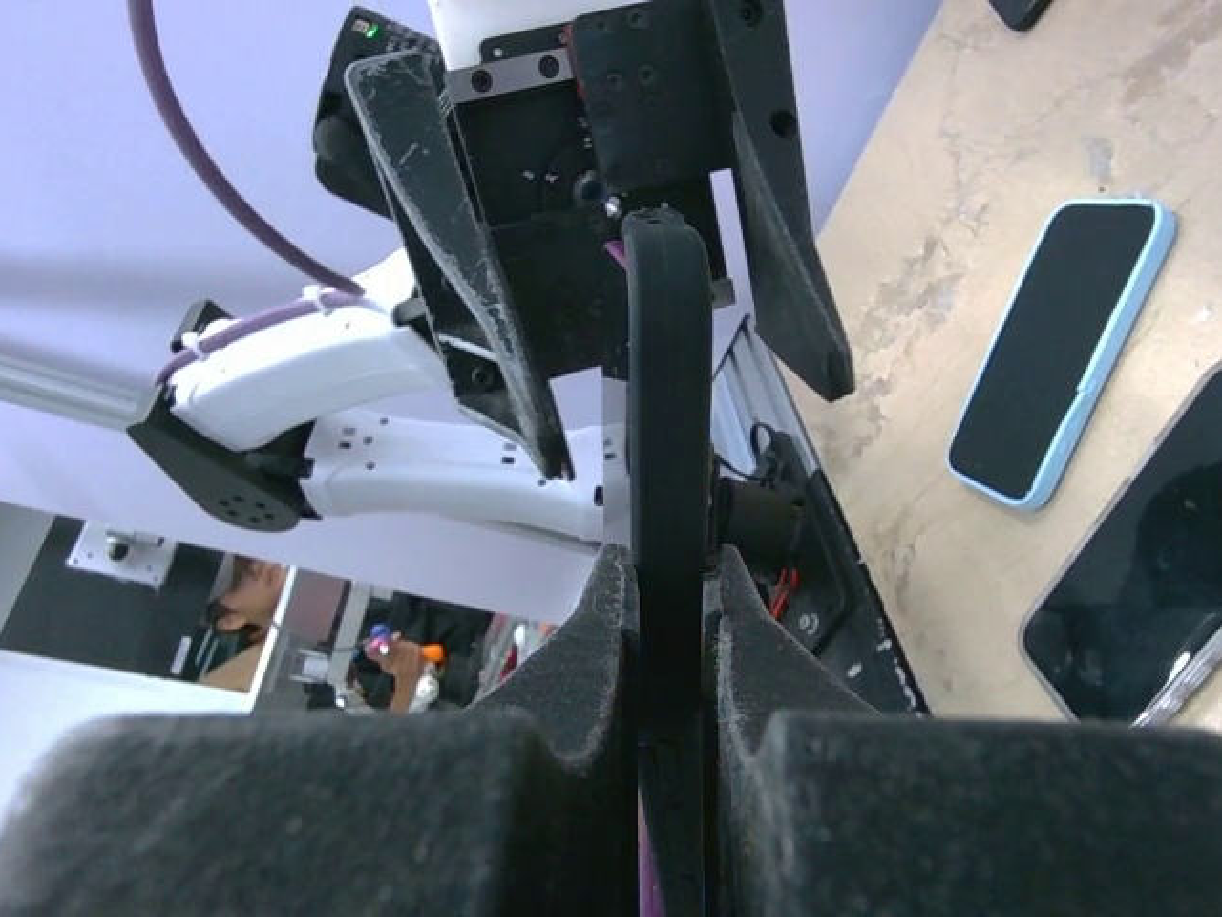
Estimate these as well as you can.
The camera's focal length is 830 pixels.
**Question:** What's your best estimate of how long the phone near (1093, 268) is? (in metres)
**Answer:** 0.152 m

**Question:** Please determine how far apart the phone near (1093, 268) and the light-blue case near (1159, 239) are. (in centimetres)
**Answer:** 3.2 cm

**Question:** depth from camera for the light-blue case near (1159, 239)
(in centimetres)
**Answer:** 36.1 cm

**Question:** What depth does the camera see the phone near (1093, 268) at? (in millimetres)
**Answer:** 387 mm

